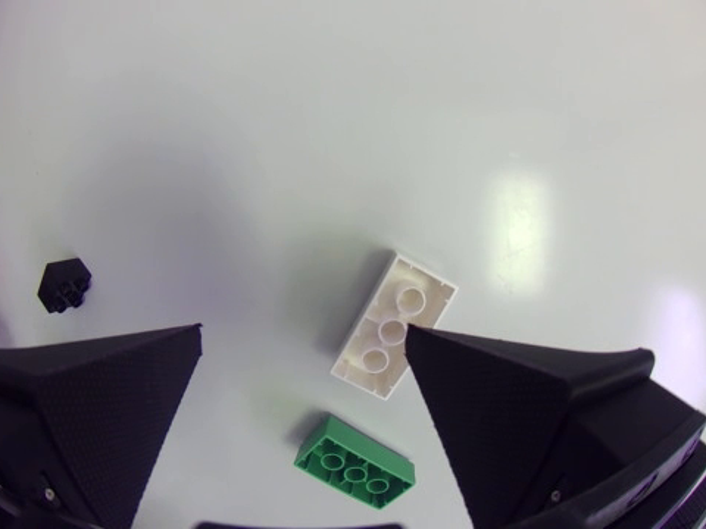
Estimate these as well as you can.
<question>Tell me how far into the scene the long white brick at (394, 324) sits, measured from the camera. No need to be exact.</question>
<answer>15 cm</answer>
<question>From where this photo was taken, how far away is the long green brick at (353, 459)? No need to be exact.</question>
<answer>17 cm</answer>
<question>Which of the surface at (378, 69) and the surface at (228, 360) is the camera farther from?</question>
<answer>the surface at (228, 360)</answer>
<question>From this vantage point, how far off is the surface at (119, 321)? No need to be exact.</question>
<answer>18 cm</answer>
<question>From where this photo was taken, how far away is the surface at (347, 403)? No need to be exact.</question>
<answer>18 cm</answer>
<question>In terms of depth, which comes first from the camera: the surface at (196, 438) or the surface at (578, 159)?</question>
<answer>the surface at (578, 159)</answer>
